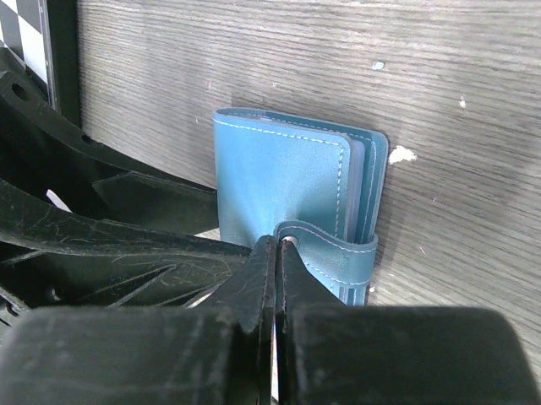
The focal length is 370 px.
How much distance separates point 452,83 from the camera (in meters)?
0.11

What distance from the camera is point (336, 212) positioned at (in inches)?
5.37

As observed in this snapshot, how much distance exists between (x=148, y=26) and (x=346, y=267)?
0.555 feet

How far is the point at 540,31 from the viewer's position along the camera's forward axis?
0.309 feet

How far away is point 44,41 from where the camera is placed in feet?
0.82

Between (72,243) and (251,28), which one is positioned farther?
(251,28)

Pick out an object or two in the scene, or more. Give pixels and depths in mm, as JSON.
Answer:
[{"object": "card holder", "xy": [278, 178], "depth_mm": 149}]

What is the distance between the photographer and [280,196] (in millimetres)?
152

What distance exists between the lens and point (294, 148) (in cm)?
13.9

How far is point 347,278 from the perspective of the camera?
14.4cm

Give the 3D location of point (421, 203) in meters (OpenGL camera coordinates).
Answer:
(0.056, 0.000, -0.133)

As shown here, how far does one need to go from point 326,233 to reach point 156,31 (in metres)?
0.15

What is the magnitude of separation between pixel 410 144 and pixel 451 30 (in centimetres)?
3.8

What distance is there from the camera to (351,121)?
141mm

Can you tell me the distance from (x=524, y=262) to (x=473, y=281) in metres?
0.02

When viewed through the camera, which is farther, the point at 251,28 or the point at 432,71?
the point at 251,28

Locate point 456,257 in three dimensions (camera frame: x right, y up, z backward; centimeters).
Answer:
(6.8, -2.0, -13.1)

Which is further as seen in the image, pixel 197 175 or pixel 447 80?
pixel 197 175
